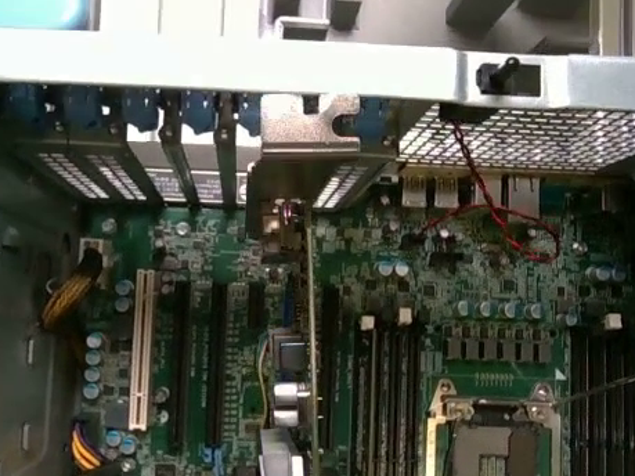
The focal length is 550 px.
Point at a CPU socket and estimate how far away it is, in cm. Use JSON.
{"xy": [494, 462], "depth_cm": 30.1}
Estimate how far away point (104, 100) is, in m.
0.20
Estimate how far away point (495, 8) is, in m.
0.32
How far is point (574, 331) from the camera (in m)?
0.30
